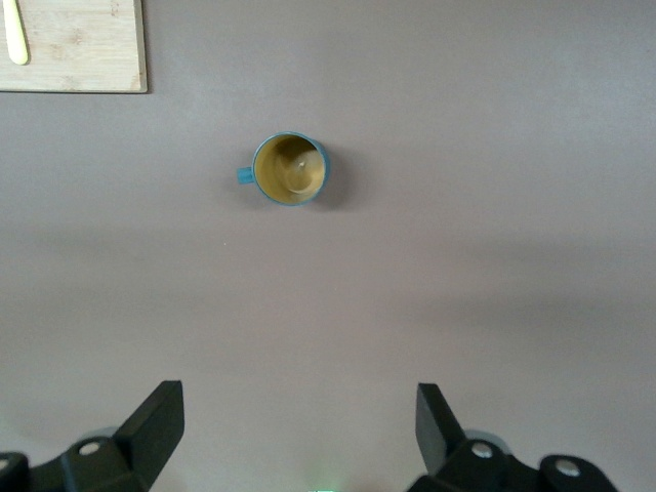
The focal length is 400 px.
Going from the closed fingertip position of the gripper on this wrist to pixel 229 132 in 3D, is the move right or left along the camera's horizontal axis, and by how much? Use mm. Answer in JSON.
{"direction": "left", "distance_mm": 125}

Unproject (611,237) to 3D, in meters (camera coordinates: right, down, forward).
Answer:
(0.365, -0.013, 0.511)

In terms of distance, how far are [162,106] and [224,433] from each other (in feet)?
1.670

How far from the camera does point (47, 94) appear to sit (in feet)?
1.777

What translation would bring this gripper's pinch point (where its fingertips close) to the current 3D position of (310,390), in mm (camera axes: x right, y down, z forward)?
(-21, 159, 445)

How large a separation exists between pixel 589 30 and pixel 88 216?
2.299ft

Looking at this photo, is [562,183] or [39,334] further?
[39,334]

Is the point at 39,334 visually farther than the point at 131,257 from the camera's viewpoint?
Yes

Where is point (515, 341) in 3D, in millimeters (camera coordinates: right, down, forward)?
(260, 133, 557)

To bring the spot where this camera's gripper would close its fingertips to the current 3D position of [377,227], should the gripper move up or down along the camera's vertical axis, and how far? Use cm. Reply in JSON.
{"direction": "up", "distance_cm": 8.8}

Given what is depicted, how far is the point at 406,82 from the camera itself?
1.618 feet

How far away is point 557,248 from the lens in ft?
1.709

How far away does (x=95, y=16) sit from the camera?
50.3 cm

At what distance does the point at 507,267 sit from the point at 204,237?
0.423 metres

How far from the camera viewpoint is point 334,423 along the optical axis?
0.619 metres

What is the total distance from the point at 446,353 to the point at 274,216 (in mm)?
314

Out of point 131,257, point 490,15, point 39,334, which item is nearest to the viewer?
point 490,15

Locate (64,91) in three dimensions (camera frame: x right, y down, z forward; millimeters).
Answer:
(-361, -211, 532)

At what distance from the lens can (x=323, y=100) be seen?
50.8 cm

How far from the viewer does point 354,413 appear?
0.611 m

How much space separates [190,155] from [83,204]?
0.598 feet

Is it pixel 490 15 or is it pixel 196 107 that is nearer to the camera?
pixel 490 15

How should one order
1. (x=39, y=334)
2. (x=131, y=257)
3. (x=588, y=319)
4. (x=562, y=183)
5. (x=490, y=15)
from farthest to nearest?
1. (x=39, y=334)
2. (x=131, y=257)
3. (x=588, y=319)
4. (x=562, y=183)
5. (x=490, y=15)

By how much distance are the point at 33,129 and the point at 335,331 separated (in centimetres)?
51.7

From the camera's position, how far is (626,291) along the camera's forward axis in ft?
1.720

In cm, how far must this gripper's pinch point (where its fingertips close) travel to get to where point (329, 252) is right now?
39.5

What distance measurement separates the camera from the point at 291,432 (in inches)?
24.81
